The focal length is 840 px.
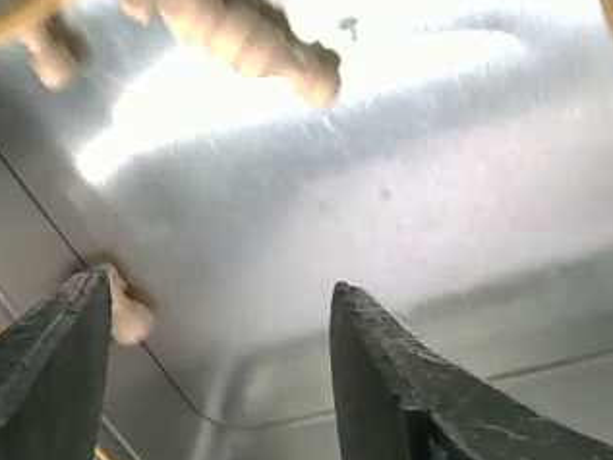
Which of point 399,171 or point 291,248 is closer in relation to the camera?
point 399,171

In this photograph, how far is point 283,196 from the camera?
261mm

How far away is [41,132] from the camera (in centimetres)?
25.8

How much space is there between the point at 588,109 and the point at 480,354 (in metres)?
0.10

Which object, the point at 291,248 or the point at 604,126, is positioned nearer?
the point at 604,126

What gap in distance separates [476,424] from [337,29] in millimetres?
159

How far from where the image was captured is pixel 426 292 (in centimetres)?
27.5

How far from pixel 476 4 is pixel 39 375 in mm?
161

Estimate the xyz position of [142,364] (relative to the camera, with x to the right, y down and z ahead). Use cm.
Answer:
(-6.1, 4.9, 30.3)

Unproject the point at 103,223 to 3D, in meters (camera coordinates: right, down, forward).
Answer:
(-0.069, -0.002, 0.277)

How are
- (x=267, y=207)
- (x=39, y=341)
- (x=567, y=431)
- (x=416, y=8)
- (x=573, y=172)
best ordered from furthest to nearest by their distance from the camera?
1. (x=267, y=207)
2. (x=573, y=172)
3. (x=416, y=8)
4. (x=39, y=341)
5. (x=567, y=431)

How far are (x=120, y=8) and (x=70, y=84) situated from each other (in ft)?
0.10

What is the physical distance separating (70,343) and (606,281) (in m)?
0.19

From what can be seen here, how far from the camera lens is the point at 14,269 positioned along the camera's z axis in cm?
25.8

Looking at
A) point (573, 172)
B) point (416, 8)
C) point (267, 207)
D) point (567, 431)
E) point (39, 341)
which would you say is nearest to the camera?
point (567, 431)

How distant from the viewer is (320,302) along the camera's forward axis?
285mm

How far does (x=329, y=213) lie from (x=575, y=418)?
0.322 feet

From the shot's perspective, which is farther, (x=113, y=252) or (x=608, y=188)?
(x=113, y=252)

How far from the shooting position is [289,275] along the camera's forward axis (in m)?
0.28

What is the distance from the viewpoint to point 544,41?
221mm

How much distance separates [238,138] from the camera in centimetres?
25.0

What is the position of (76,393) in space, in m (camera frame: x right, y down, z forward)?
(-0.033, 0.023, 0.118)

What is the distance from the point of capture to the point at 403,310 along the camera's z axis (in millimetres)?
281
